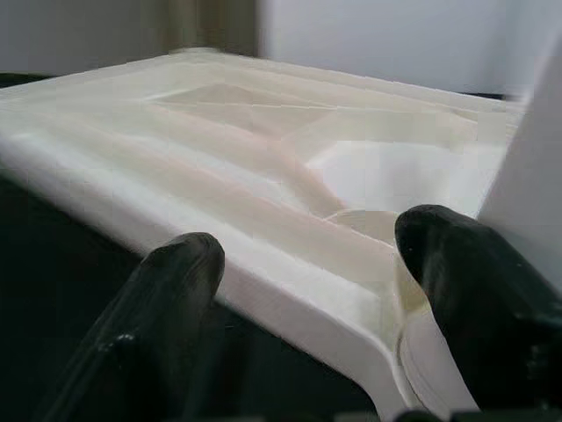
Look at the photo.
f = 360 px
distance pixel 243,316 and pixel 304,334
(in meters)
Straight line: 0.031 m.

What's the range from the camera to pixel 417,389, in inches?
4.0 in or so.

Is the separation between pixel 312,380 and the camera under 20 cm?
Yes

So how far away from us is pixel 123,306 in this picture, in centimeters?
That's 6.2 cm.

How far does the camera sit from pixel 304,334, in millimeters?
Roughly 133 mm.

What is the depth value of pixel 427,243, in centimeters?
Depth: 8.3 cm.

